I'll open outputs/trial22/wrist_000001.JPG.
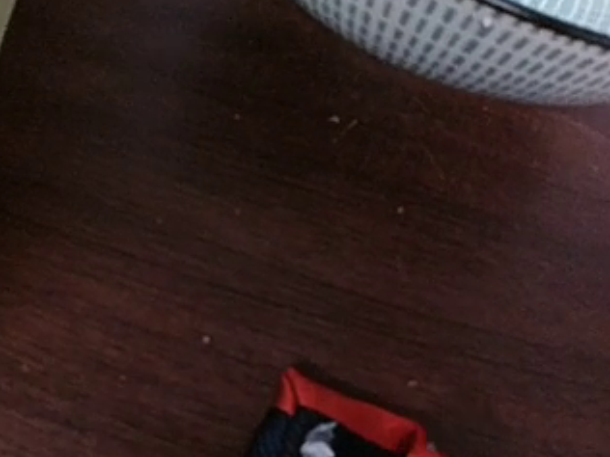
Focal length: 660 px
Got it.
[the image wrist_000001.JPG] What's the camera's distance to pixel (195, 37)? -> 5 inches
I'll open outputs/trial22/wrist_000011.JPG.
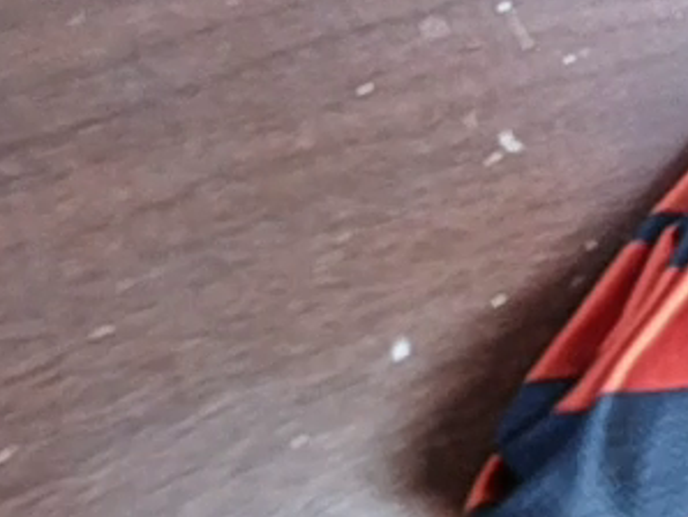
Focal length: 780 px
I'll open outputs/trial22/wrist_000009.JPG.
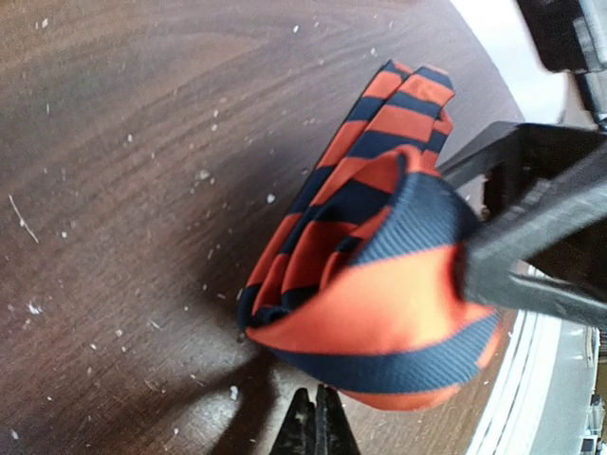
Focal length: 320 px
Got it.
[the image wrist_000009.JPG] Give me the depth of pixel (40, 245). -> 3 inches
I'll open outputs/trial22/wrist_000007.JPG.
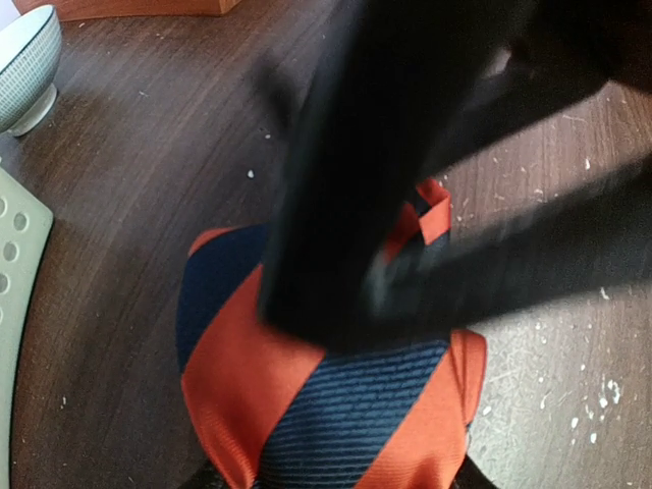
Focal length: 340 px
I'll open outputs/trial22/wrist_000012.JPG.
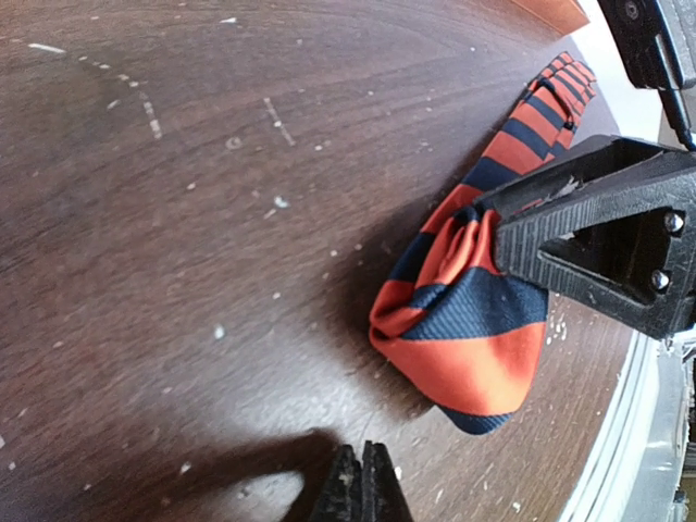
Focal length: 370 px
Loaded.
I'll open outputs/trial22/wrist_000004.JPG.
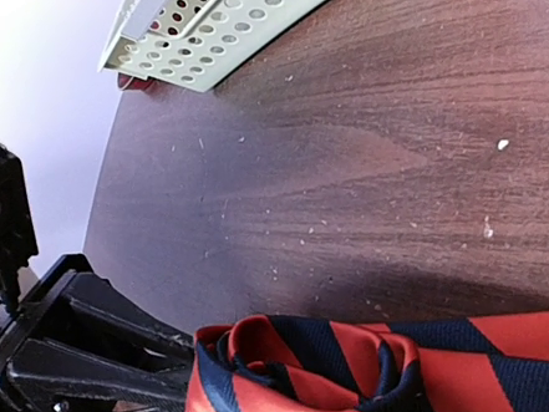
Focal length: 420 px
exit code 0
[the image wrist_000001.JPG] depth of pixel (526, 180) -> 5 inches
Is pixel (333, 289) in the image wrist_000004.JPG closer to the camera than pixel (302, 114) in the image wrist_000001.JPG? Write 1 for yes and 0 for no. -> 0
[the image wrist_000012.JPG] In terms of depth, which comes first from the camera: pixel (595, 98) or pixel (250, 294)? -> pixel (250, 294)
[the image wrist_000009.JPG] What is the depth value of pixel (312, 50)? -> 6 inches
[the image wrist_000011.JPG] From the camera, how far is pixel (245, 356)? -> 4 inches
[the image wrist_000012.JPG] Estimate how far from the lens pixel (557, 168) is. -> 5 inches
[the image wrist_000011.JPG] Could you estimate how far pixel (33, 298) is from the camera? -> 3 inches
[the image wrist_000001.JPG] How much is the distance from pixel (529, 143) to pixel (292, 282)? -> 2 inches
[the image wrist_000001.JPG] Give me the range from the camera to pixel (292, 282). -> 4 inches
